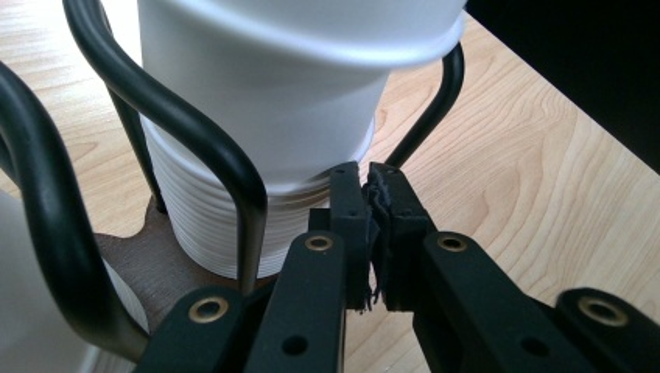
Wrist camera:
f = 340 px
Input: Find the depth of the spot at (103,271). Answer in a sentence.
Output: The camera is 5.0 centimetres from the spot at (103,271).
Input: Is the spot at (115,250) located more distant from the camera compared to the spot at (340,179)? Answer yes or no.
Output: yes
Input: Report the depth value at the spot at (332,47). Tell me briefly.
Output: Around 6.2 centimetres.
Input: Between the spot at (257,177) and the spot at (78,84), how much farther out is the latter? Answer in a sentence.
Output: The spot at (78,84) sits 14.6 centimetres further back.
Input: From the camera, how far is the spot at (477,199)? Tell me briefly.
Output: Estimated at 24.4 centimetres.
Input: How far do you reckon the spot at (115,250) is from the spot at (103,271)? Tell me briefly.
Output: Looks like 12.7 centimetres.
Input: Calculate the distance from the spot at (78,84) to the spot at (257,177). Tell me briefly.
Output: Looks like 21.2 centimetres.
